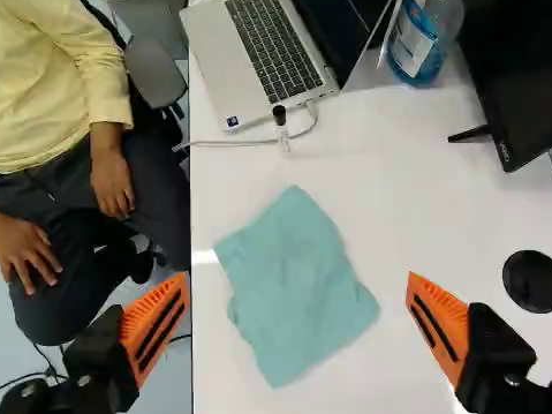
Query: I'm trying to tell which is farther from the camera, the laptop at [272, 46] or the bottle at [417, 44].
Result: laptop
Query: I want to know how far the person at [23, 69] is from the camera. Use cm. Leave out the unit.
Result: 54.1
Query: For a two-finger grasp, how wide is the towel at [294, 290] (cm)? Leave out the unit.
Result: 19.4
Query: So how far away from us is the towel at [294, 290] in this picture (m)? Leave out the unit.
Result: 0.398
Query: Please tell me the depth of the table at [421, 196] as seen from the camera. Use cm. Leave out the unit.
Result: 44.1
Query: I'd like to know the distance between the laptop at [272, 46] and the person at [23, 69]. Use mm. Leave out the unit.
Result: 504
